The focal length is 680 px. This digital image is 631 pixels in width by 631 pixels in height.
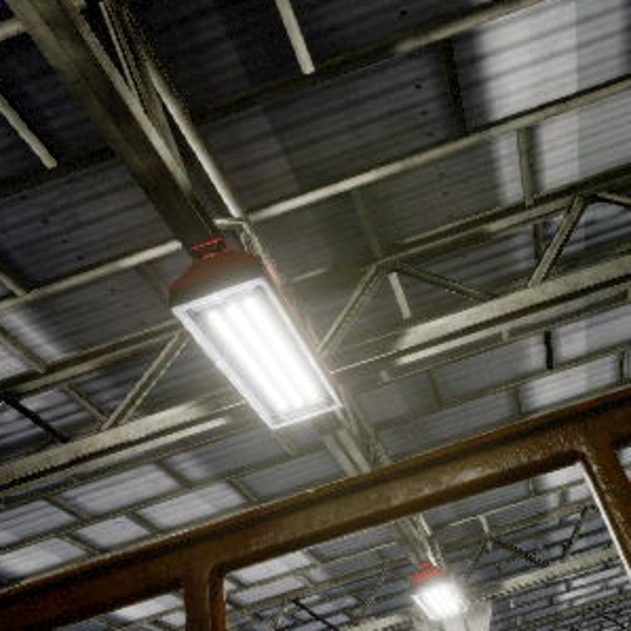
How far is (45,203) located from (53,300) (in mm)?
1047

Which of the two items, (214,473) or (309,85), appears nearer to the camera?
(309,85)

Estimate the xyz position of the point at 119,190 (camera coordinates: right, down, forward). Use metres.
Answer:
(-1.43, -0.91, 5.36)

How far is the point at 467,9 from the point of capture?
462cm

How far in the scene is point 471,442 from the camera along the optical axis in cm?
156

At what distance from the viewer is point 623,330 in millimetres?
7735

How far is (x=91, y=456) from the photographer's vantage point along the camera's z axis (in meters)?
5.87

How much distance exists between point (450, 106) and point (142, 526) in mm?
6958

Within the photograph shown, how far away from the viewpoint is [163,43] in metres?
4.57

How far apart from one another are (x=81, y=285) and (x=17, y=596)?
453cm

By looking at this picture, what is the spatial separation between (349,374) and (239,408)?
953 millimetres

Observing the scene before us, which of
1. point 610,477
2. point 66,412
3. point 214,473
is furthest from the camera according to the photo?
point 214,473

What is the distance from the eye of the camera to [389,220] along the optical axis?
594cm

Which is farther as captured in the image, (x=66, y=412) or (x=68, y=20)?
(x=66, y=412)

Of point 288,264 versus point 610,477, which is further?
point 288,264

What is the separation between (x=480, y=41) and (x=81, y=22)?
271cm

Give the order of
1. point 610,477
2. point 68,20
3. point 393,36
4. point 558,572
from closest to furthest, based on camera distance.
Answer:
1. point 610,477
2. point 68,20
3. point 393,36
4. point 558,572

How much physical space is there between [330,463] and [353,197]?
4.51 metres

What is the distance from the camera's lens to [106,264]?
579 cm

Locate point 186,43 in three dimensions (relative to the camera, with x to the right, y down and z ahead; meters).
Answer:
(-0.79, -1.73, 4.59)

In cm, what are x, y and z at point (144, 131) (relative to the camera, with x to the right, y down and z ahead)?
(-89, -97, 385)

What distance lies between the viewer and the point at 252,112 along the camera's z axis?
16.4 feet

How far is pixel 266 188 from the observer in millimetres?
5521
